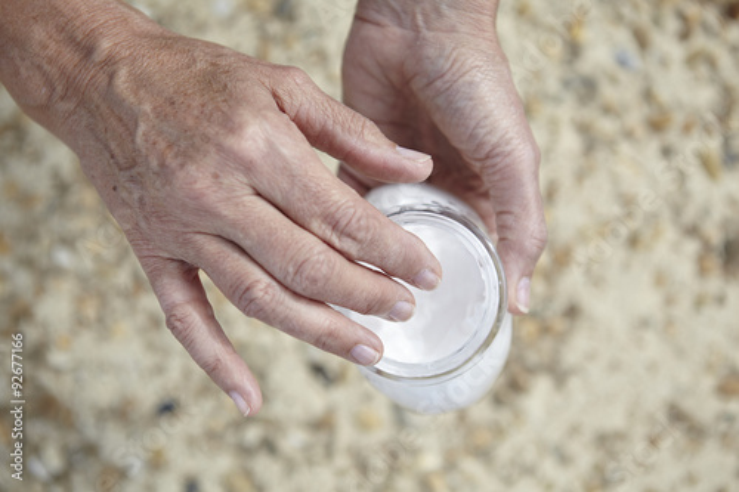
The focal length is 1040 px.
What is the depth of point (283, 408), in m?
0.614
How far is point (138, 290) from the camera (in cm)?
62.7
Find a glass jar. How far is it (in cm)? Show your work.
Pixel: (445, 312)
Endpoints: (442, 191), (442, 410)
Size in pixels = 410 - 191 = 219 px
Physical size ≈ 9.3 cm
Distance = focal length * physical size / size in pixels = 1040 * 9.3 / 219 = 44.2 cm
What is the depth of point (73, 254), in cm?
63.1
